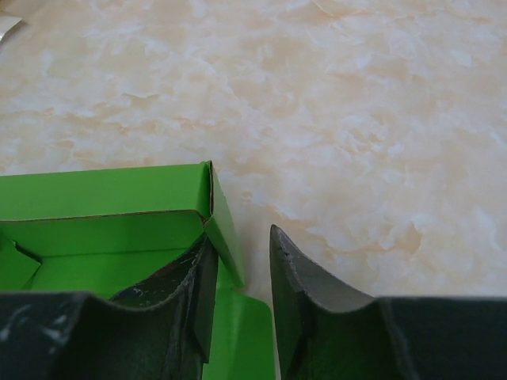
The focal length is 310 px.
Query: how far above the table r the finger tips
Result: ~1.8 in.
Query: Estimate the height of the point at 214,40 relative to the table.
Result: ~0.0 in.
